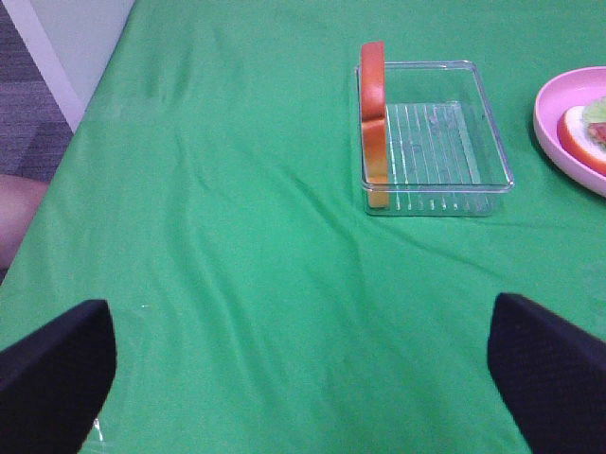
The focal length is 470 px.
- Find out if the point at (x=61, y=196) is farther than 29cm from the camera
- Yes.
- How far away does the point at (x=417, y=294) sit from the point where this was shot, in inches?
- Roughly 15.7in.
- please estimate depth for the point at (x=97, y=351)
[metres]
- Roughly 0.110m.
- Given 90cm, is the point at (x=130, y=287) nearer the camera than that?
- Yes.
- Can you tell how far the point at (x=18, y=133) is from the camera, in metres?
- Roughly 1.775m.
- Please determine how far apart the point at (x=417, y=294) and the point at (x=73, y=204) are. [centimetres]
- Roughly 34.9cm.
